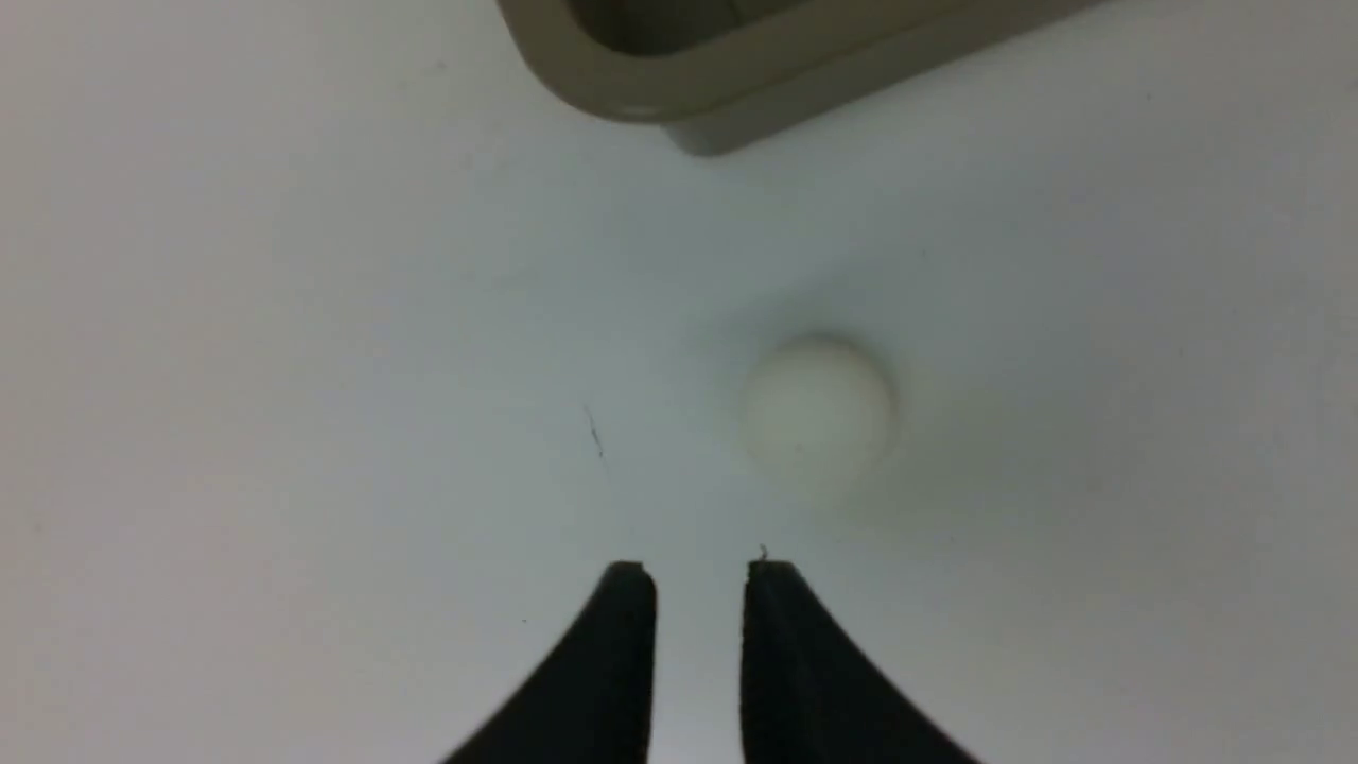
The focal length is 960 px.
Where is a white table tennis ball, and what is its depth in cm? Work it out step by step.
Position in the image: (818, 406)
Edge pixels: (765, 359), (870, 470)
Size in the image = sqrt((870 - 765)^2 + (470 - 359)^2) = 153 px
Actual size: about 4.4 cm
Depth = focal length * actual size / size in the image = 960 * 4.4 / 153 = 27.6 cm
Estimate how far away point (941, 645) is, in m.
0.257
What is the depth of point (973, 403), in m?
0.274
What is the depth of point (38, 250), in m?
0.309
